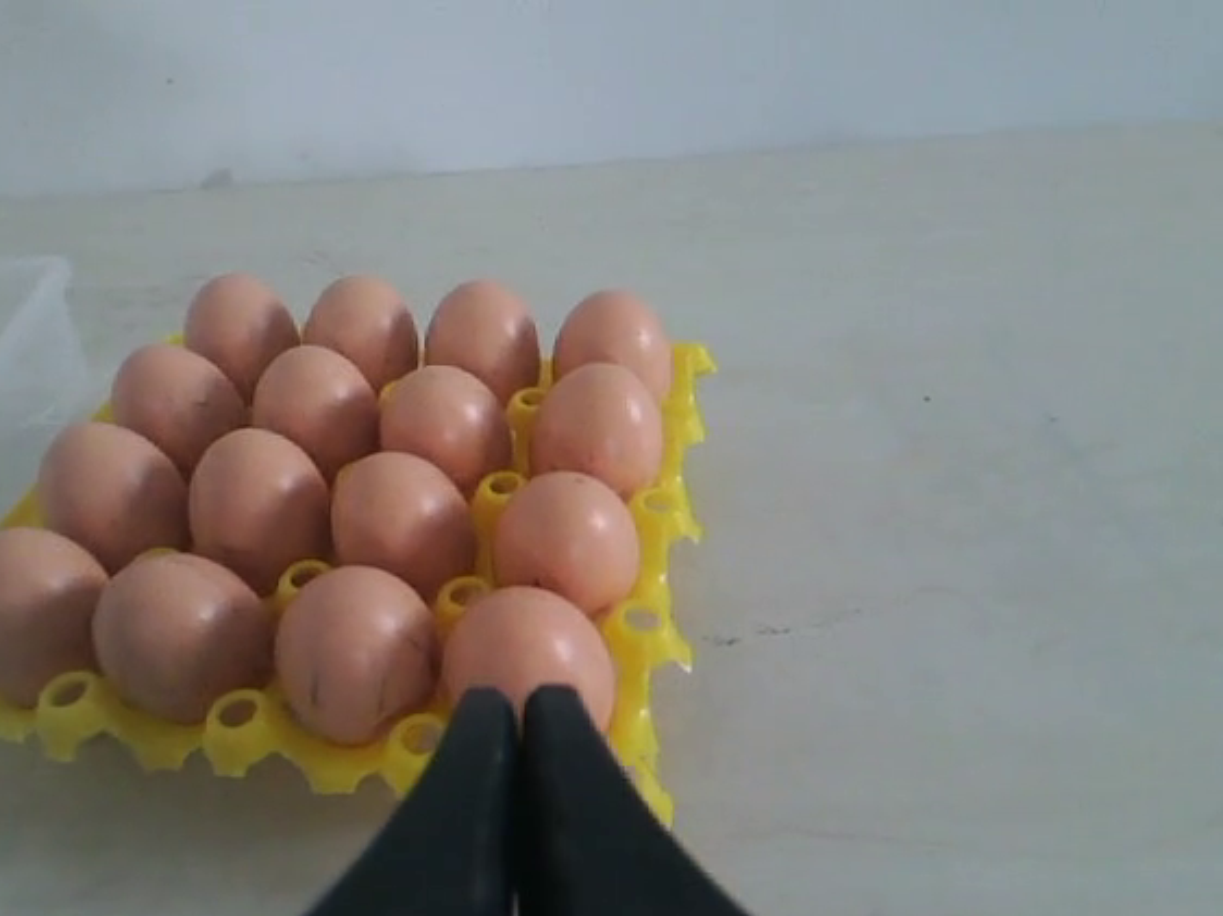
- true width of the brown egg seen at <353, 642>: 4.3 cm
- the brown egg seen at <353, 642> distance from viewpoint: 27.0 cm
